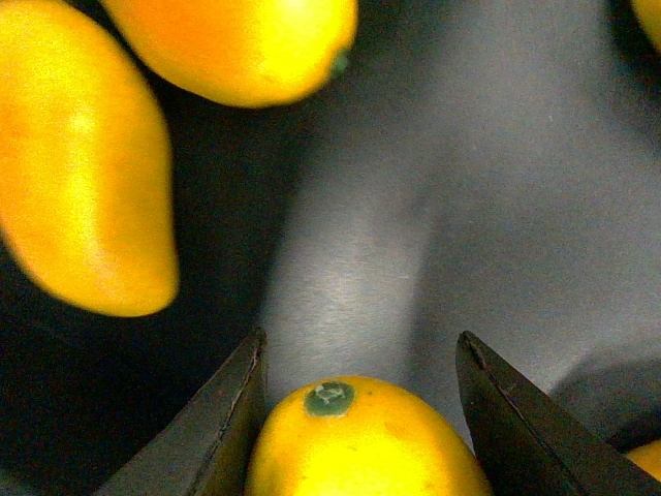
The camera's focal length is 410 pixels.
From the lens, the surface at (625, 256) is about 14.9 cm away.
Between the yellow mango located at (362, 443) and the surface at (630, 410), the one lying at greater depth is the surface at (630, 410).
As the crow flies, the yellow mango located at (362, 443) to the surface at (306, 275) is 10.5 cm.
